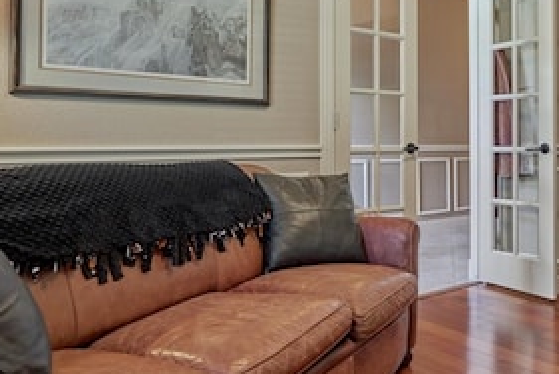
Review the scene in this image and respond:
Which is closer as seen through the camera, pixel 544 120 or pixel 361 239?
pixel 361 239

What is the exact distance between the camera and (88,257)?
6.23 feet

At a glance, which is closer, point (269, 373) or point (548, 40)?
point (269, 373)

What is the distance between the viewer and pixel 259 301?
189cm

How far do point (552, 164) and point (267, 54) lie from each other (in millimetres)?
1773

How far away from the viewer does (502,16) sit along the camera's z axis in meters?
3.45

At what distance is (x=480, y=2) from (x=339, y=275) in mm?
2402

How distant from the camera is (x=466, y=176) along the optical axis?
657 centimetres

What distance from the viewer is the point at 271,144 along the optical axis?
9.86ft

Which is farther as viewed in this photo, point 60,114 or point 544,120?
point 544,120

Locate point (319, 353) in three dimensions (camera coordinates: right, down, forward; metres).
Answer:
(0.13, 0.48, 1.68)

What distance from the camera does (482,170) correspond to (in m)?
3.58

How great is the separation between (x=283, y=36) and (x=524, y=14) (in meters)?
1.59

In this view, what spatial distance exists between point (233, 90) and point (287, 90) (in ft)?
1.02

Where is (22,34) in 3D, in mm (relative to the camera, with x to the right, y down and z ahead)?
(-948, -599, 2405)

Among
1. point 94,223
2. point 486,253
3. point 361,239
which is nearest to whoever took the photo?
point 94,223

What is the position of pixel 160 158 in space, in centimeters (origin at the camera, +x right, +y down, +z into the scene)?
(-51, -14, 273)

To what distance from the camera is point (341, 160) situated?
10.5 ft

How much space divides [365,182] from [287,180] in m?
1.02

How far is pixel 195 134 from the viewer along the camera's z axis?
281 centimetres

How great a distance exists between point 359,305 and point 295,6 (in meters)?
1.76

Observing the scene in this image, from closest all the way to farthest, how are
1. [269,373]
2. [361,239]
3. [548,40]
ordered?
[269,373] → [361,239] → [548,40]

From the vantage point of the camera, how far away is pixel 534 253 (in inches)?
128
